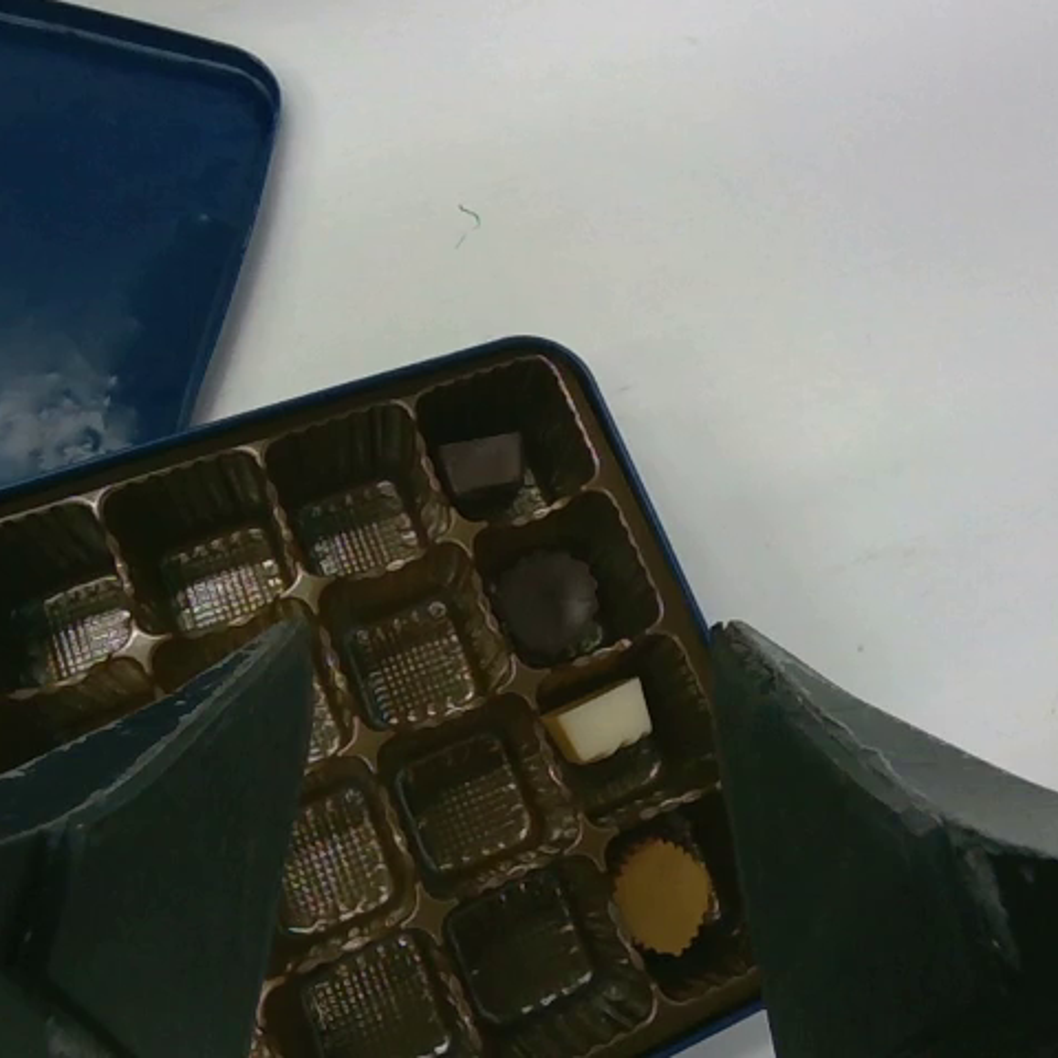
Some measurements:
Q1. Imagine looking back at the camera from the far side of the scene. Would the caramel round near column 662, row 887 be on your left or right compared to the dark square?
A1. Left.

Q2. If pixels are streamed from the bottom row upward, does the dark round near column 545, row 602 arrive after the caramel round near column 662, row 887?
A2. Yes.

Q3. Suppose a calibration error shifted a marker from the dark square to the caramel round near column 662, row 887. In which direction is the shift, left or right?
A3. Right.

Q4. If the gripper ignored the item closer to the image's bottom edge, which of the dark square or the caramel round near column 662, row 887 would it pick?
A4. The dark square.

